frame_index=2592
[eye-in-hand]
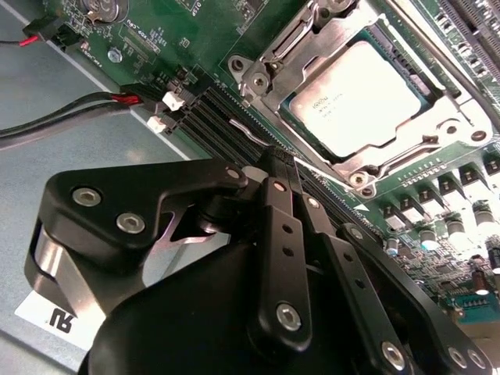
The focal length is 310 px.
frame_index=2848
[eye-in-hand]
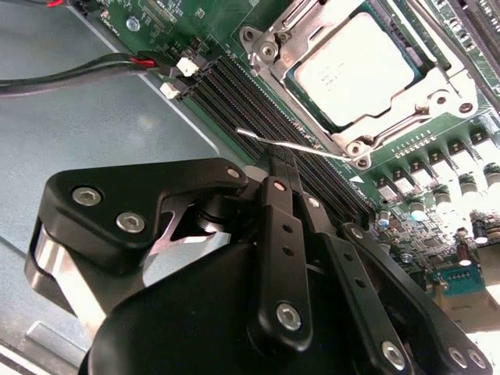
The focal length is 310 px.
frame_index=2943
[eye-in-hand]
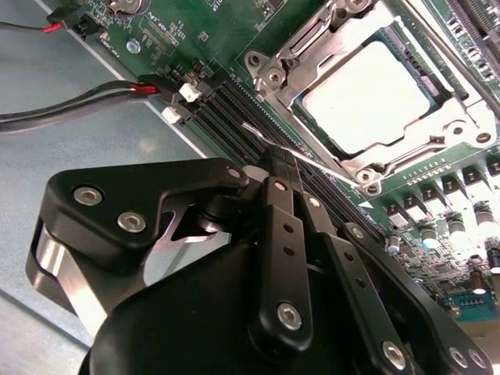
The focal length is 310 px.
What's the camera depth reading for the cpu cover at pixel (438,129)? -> Approx. 0.133 meters
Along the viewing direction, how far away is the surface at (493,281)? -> Approx. 0.179 meters
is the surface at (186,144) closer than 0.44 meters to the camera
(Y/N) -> Y
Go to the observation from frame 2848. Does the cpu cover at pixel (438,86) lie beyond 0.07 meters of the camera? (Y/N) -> Y
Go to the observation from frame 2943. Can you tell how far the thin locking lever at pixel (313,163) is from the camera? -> Approx. 0.174 meters
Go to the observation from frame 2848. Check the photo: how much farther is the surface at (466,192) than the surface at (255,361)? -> Approx. 0.099 meters
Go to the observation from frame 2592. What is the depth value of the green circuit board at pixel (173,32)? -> Approx. 0.144 meters
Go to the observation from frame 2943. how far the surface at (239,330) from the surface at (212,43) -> Approx. 0.133 meters
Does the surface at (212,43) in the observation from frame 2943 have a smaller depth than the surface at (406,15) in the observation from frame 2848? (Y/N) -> N
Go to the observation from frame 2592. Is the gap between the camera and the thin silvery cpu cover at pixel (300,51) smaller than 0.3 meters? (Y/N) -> Y
